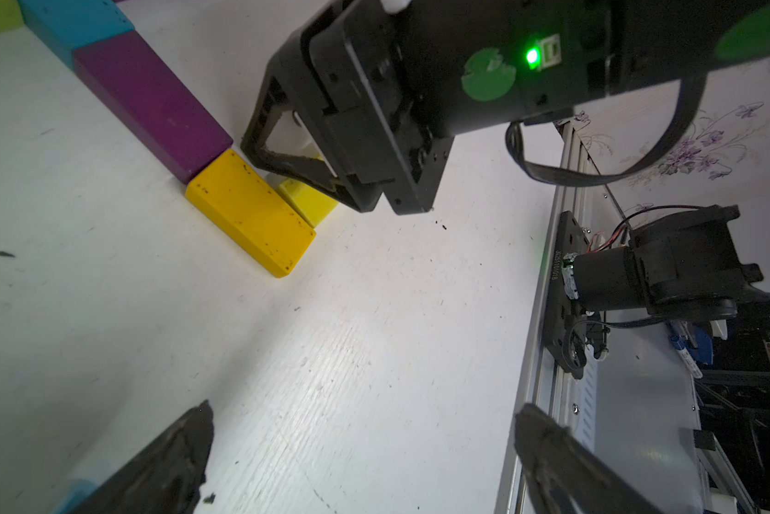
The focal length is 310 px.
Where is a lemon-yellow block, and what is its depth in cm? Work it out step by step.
Position in the image: (308, 199)
Edge pixels: (287, 178), (326, 216)
Span in the image = sqrt((326 - 287)^2 + (216 - 178)^2) = 54 px
Physical span ≈ 2.9 cm
Distance = focal length * physical span / span in the image = 310 * 2.9 / 54 = 16.6 cm
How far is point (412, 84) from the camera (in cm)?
11.3
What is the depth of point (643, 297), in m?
0.31
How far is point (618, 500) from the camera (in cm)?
6.0
